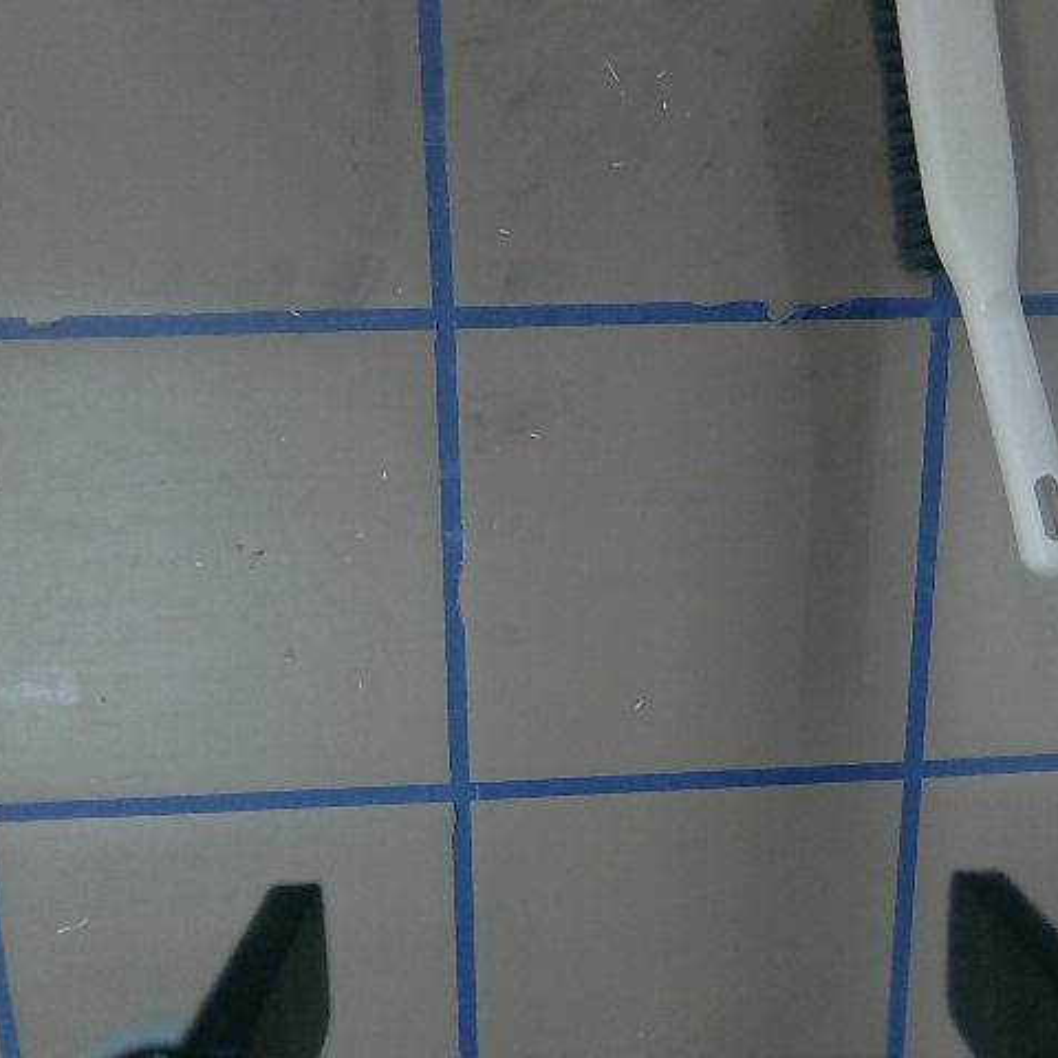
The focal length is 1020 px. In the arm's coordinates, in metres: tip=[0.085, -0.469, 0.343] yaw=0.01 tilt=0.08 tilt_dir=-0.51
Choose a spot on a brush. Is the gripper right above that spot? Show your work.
Brush: at (937, 45)
Going straight down, the gripper lands at: (536, 551)
Offset right in the picture ~ 0.169 m
Offset up in the picture ~ 0.215 m
Picture right, in the arm's axes = (cos(yaw), sin(yaw)) = (cos(0.01), sin(0.01)) = (1.000, 0.010)
Picture up, in the arm's axes = (-sin(yaw), cos(yaw)) = (-0.010, 1.000)
Move = offset right * picture right + offset up * picture up = 0.169 * (1.000, 0.010) + 0.215 * (-0.010, 1.000) = (0.167, 0.217) m
New position = tip + move = (0.085, -0.469) + (0.167, 0.217) = (0.252, -0.252) m
Length of the move = sqrt(0.167**2 + 0.217**2) = 0.274 m
Lined up (within 0.02 m)? 0.274 >= 0.02, so no
